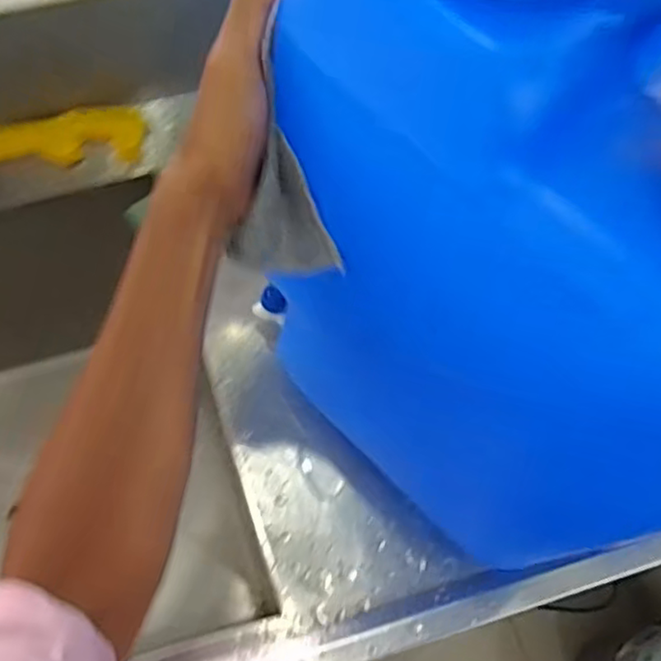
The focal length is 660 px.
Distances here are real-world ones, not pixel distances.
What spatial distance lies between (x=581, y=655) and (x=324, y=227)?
127.3 centimetres

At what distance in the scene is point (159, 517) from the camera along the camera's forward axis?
0.331 m

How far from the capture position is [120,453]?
0.319 m

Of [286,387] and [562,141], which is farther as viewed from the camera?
[286,387]

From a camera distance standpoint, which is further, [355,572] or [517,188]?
[355,572]

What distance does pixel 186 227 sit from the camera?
1.104 ft

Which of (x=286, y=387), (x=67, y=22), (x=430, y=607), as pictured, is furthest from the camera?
(x=67, y=22)

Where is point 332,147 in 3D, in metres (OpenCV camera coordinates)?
(-0.002, -0.092, 0.335)

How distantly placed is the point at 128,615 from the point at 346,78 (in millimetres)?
285

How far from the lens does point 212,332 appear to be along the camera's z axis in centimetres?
67.5

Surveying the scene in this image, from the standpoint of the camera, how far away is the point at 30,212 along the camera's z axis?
3.098 feet

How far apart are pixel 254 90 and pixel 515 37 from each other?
0.410 feet

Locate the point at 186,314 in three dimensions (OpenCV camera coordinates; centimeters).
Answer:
(-7.9, -0.8, 34.2)

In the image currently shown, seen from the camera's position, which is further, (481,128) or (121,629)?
(121,629)

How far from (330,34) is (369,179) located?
0.071 m

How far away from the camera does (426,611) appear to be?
0.527 m

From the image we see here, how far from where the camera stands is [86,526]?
0.307m

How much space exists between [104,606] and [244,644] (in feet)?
0.737

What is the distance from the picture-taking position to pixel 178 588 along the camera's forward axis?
2.749 feet

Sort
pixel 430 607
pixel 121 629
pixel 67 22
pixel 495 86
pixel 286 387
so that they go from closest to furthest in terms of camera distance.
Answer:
pixel 495 86 → pixel 121 629 → pixel 430 607 → pixel 286 387 → pixel 67 22

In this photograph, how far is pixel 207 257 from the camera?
0.351 meters

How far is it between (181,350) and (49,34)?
585 millimetres

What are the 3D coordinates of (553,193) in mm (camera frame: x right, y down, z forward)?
(91, -57, 289)
